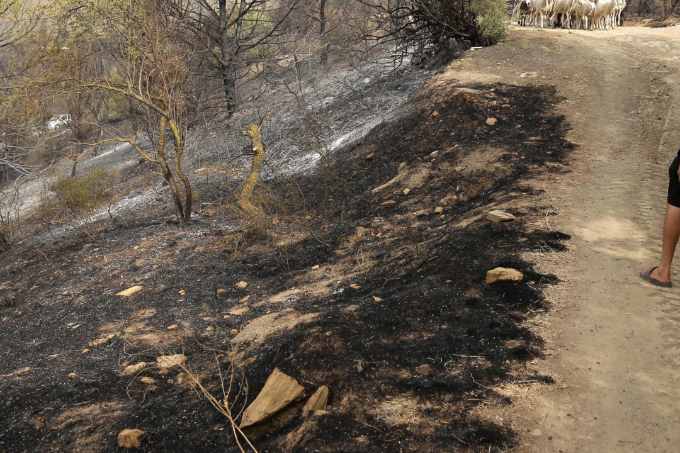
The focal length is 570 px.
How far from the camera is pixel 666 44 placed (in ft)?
36.7

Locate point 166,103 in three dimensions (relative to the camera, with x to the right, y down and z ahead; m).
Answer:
(-2.37, -1.69, 7.57)

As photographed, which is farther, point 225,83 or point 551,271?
point 225,83

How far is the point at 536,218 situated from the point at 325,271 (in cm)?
206

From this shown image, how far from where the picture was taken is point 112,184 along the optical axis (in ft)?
42.4

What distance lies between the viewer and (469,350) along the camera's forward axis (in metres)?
3.35

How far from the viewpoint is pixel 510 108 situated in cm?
868

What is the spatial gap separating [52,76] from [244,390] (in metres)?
5.59

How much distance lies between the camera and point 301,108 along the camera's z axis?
13.5m

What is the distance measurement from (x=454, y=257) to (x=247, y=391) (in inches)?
78.4

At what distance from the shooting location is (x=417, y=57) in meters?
13.2

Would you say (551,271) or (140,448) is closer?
(140,448)

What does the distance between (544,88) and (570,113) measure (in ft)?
4.33

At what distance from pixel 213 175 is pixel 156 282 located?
5.59 m

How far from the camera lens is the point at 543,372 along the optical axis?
10.2 feet

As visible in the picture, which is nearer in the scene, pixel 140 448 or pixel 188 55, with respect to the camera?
pixel 140 448

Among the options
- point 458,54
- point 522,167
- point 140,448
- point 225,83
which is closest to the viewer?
point 140,448

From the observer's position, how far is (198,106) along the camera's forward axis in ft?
35.1

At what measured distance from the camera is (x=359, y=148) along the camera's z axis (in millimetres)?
9790

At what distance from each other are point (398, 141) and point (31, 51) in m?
10.3

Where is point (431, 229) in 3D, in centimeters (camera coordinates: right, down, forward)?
(92, 1, 582)

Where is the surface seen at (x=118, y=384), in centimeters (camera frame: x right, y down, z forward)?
(-160, 113, 423)

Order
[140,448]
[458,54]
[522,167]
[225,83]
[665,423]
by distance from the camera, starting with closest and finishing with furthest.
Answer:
[665,423], [140,448], [522,167], [458,54], [225,83]
